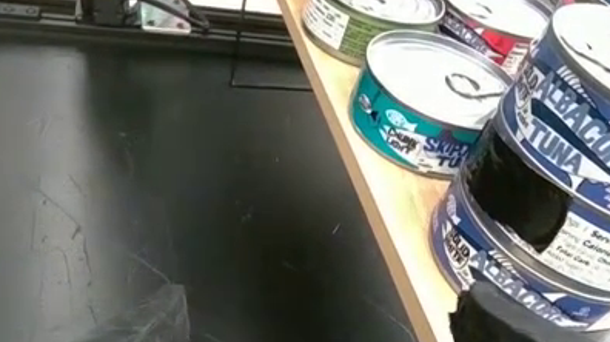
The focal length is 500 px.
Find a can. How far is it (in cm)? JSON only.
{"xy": [430, 88], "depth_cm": 24.5}
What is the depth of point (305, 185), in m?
0.443
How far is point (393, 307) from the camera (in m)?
0.375
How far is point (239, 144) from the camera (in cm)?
46.1
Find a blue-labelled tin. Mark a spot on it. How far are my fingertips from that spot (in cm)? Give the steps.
Where the fingertips would meet: pixel (331, 310), depth ≈ 10.9 cm
Blue-labelled tin: pixel (472, 259), depth ≈ 18.9 cm
Ahead = object depth - fingertip depth = 18.9 - 10.9 = 8.0 cm
Right of the fingertips ≈ 6.1 cm
Down from the fingertips ≈ -0.6 cm
Straight-line distance = √(ahead² + right² + down²) = √(8.0² + 6.1² + (-0.6)²) = 10.1 cm
